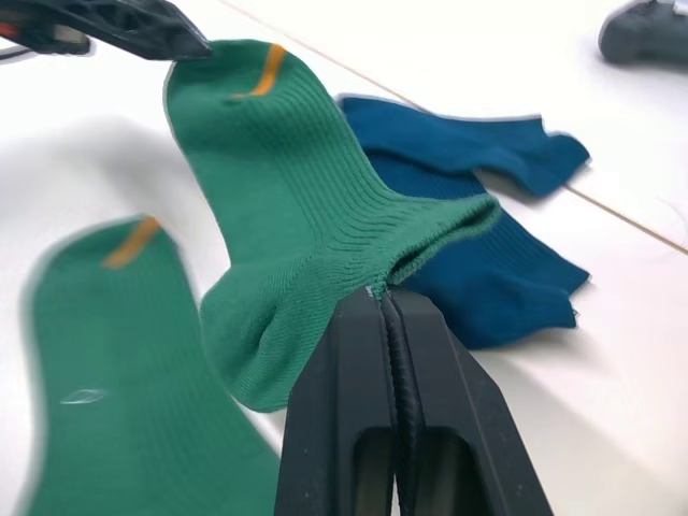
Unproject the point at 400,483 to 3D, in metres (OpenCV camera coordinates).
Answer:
(0.008, 0.034, 0.062)

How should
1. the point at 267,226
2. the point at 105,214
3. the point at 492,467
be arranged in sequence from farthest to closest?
the point at 105,214
the point at 267,226
the point at 492,467

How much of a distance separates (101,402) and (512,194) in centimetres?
26.1

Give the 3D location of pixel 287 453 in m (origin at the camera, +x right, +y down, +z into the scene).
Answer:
(-0.008, 0.027, 0.057)

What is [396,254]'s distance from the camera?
0.106m

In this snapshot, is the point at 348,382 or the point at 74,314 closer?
the point at 348,382

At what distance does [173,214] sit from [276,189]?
0.120m

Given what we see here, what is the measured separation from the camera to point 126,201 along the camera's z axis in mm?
294

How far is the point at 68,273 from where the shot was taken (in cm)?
24.5

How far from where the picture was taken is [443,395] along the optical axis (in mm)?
62

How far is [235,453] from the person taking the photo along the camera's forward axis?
170 mm

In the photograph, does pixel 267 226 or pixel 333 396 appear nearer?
pixel 333 396

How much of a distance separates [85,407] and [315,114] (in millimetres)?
171

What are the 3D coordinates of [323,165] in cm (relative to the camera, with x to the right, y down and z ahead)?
(-0.9, -3.9, 18.2)

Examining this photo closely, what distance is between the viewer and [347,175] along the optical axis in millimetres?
174

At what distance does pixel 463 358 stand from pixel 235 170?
165 mm

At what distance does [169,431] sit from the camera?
0.591 feet

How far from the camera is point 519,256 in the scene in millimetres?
218

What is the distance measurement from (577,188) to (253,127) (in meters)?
0.219

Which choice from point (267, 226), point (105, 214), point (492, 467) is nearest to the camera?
point (492, 467)

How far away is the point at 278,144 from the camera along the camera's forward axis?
0.632ft

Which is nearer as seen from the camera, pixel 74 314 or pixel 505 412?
pixel 505 412

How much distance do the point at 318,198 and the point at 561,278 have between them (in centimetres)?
14.3
